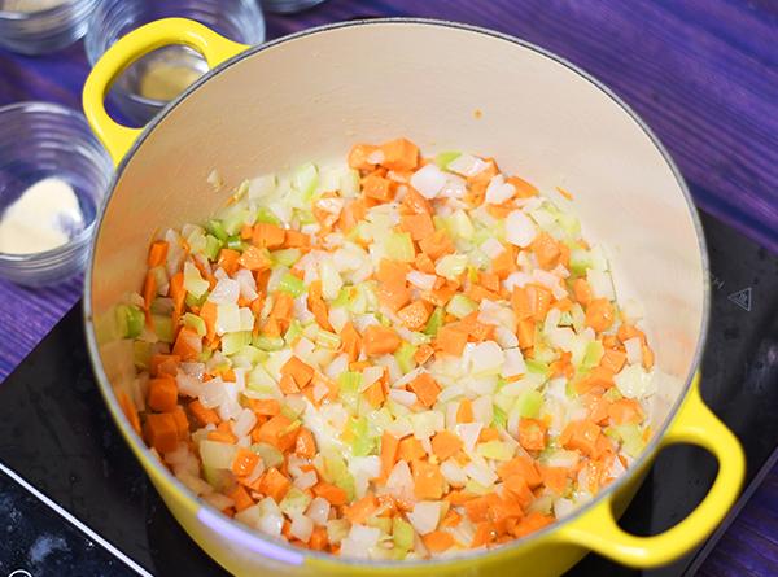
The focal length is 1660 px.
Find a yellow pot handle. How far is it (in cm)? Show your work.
Location: (690, 527)
Opposite edges: (611, 558), (731, 433)
Apparent size = sqrt((731 - 611)^2 + (558 - 433)^2) = 173 px
Real size ≈ 6.2 cm
Depth = focal length * real size / apparent size = 1660 * 6.2 / 173 = 59.5 cm
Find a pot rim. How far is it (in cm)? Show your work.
Location: (363, 562)
Opposite edges: (94, 370), (706, 250)
Apparent size = sqrt((706 - 94)^2 + (370 - 250)^2) = 624 px
Real size ≈ 22.7 cm
Depth = focal length * real size / apparent size = 1660 * 22.7 / 624 = 60.4 cm
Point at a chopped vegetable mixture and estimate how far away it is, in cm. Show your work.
Location: (388, 357)
Opposite edges: (127, 341), (648, 372)
Apparent size = sqrt((648 - 127)^2 + (372 - 341)^2) = 522 px
Real size ≈ 23.2 cm
Depth = focal length * real size / apparent size = 1660 * 23.2 / 522 = 73.8 cm
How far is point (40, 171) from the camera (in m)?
0.845
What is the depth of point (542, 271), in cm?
76.0
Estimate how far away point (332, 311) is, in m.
0.753
